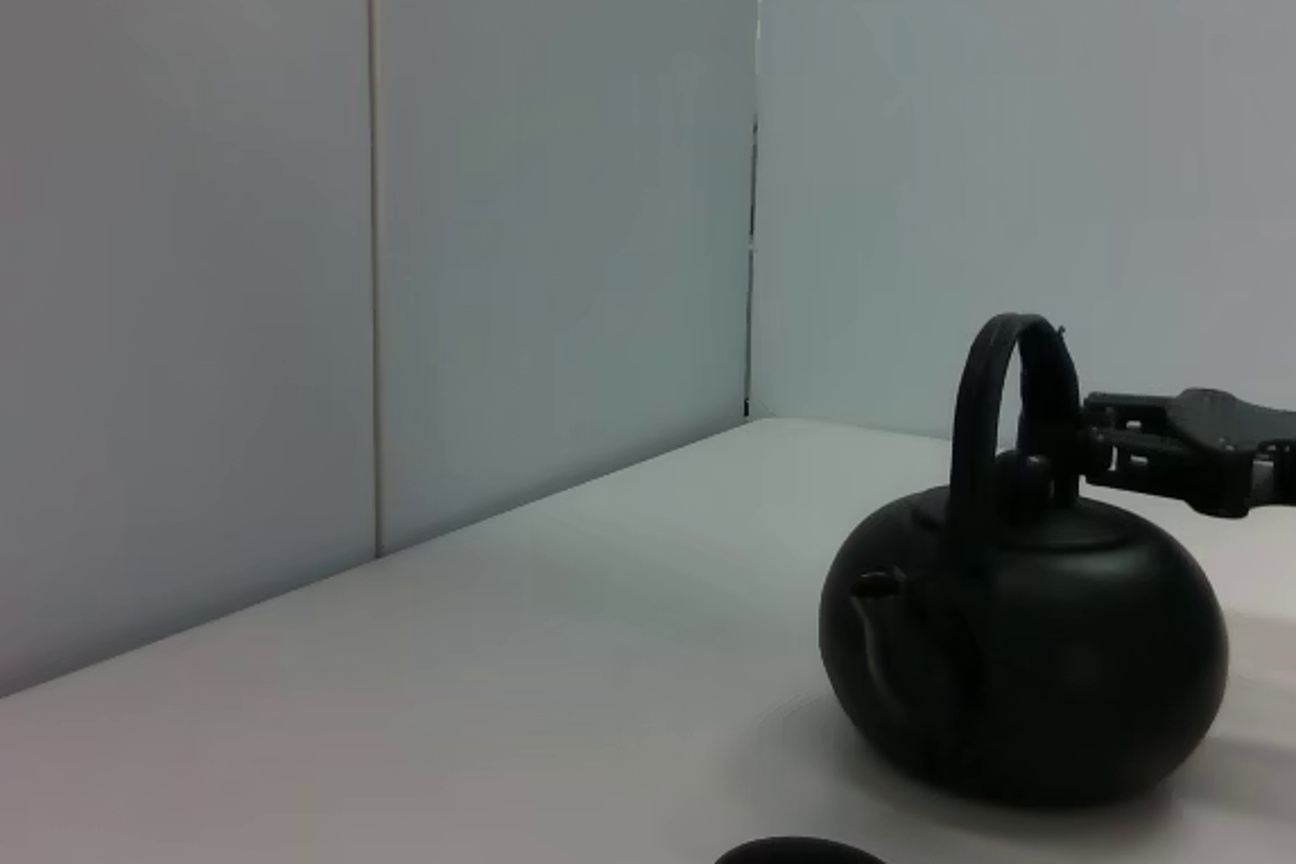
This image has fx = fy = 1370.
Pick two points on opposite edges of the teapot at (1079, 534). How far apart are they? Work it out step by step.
Real size ≈ 16.0 cm
Edges: (943, 789), (1154, 396)
Size in pixels = √((1154 - 943)² + (789 - 396)²) = 446 px
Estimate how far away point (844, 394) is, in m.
1.006
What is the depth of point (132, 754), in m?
0.495
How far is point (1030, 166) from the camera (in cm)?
91.1
